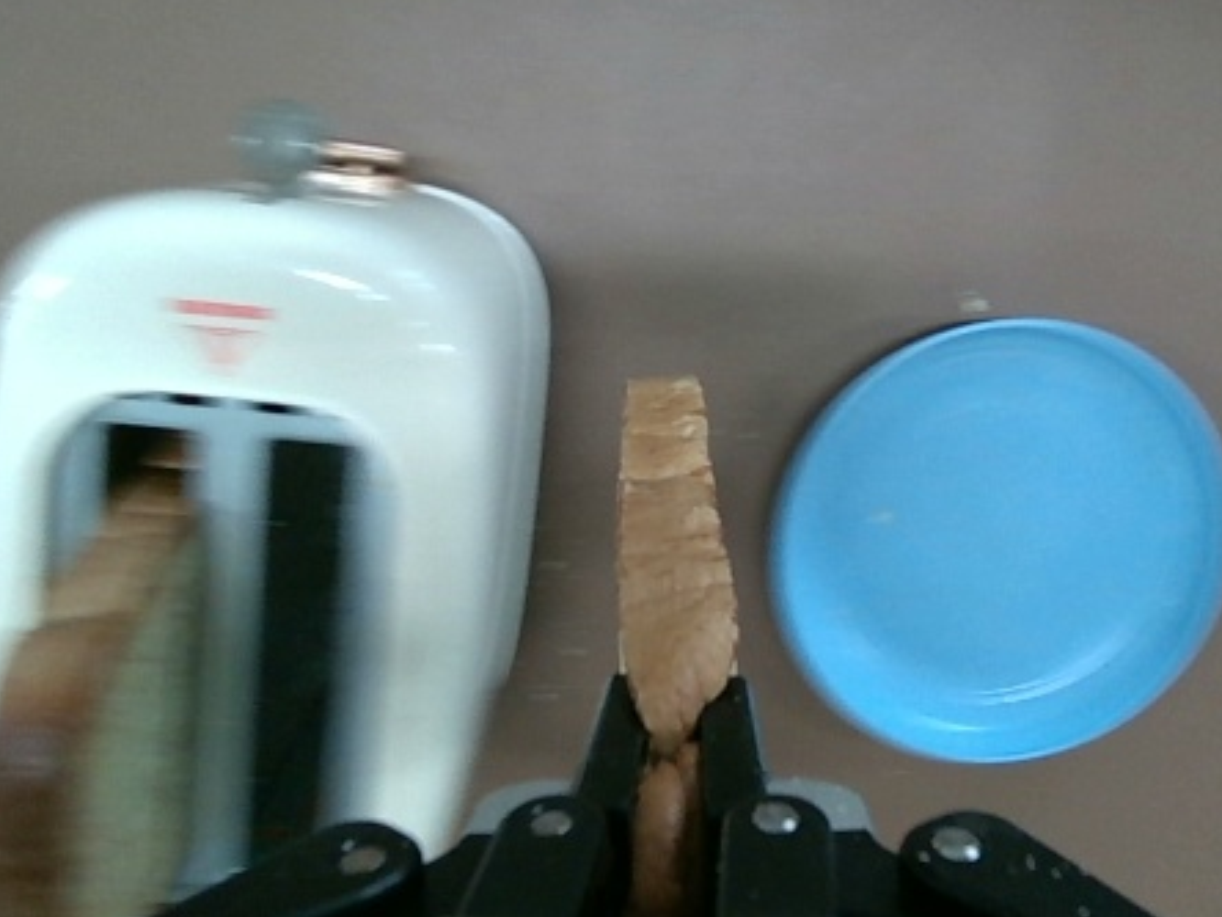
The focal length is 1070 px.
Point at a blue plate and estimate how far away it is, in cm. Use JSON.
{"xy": [1008, 516], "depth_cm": 46.9}
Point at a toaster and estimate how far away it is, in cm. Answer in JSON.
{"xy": [331, 320], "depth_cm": 27.4}
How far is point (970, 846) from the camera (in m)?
0.11
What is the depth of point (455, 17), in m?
0.42
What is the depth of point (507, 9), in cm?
42.0
